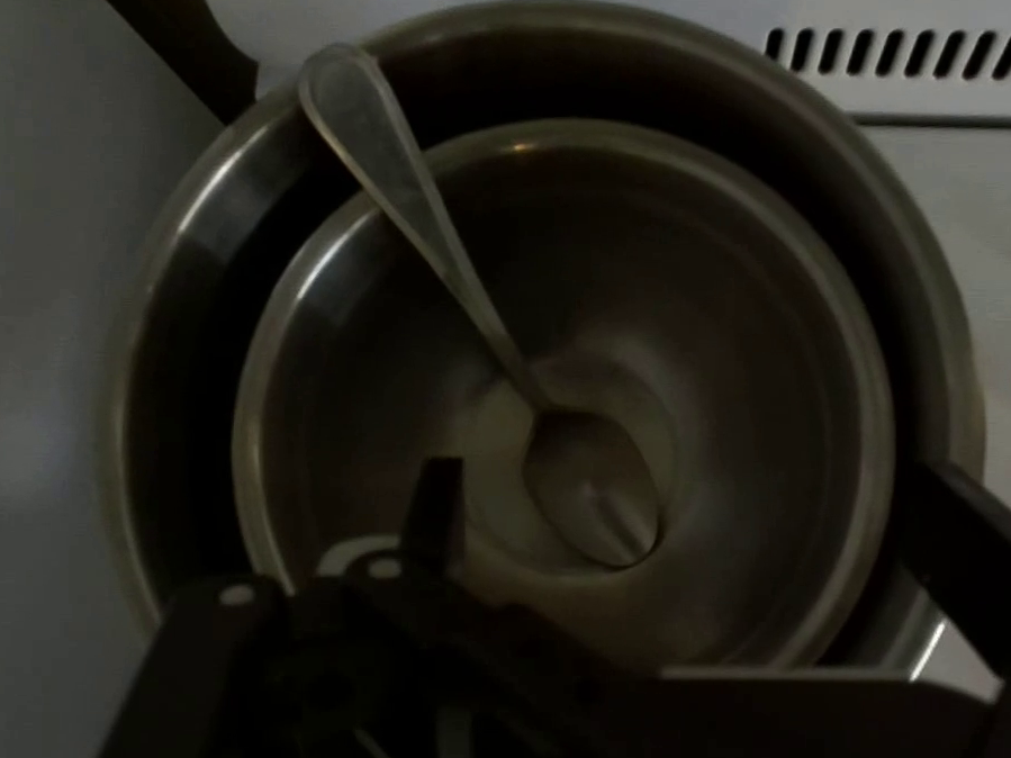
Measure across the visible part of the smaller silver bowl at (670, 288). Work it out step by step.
True size ≈ 17.7 cm
Opposite edges: (264, 311), (894, 457)
Apparent size = √((894 - 264)² + (457 - 311)²) = 647 px
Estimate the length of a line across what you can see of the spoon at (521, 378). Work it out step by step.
True size ≈ 18.9 cm
Opposite edges: (309, 60), (641, 558)
Apparent size = √((641 - 309)² + (558 - 60)²) = 599 px
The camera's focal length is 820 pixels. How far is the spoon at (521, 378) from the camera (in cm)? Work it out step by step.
Distance = focal length × true size / apparent size = 820 × 18.9 / 599 = 25.9 cm
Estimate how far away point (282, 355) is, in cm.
24.3
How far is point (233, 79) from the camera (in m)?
0.45
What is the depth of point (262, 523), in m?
0.23
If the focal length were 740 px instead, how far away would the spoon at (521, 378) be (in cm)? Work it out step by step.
Distance = focal length × true size / apparent size = 740 × 18.9 / 599 = 23.3 cm
